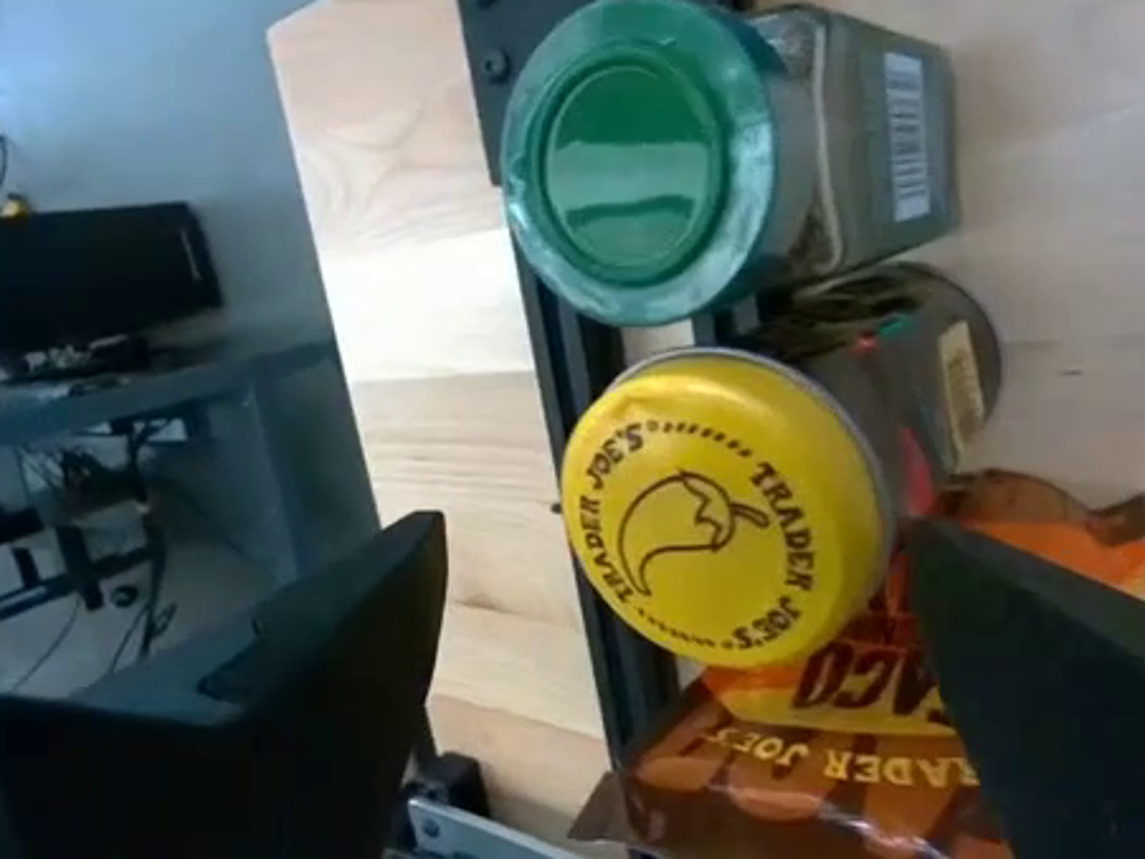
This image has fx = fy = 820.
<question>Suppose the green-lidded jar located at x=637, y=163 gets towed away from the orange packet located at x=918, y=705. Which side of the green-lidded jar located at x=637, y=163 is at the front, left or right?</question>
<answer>Left</answer>
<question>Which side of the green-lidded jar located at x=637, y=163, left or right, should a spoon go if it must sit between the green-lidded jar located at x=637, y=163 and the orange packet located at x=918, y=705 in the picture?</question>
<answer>Right</answer>
